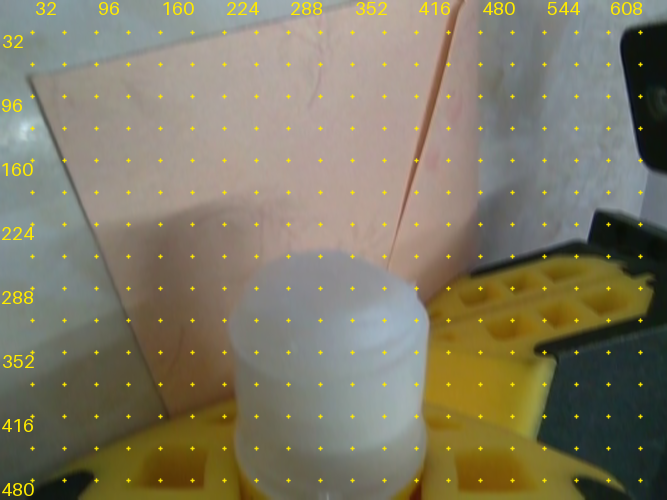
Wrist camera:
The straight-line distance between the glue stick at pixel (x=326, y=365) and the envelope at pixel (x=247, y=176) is 0.043 metres.
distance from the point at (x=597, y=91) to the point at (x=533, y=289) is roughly 0.171 metres
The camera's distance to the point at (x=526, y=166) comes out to 0.190 metres.
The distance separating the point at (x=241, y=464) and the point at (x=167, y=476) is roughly 0.016 metres.
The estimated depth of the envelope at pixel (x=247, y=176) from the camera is 0.082 metres.
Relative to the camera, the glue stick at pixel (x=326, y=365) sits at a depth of 0.048 metres.
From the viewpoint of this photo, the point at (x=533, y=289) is 0.131 metres away.
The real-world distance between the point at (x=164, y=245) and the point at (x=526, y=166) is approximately 0.157 metres.
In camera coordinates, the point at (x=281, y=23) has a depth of 0.081 metres.
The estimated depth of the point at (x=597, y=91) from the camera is 0.250 metres.
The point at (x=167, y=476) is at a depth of 0.074 metres.
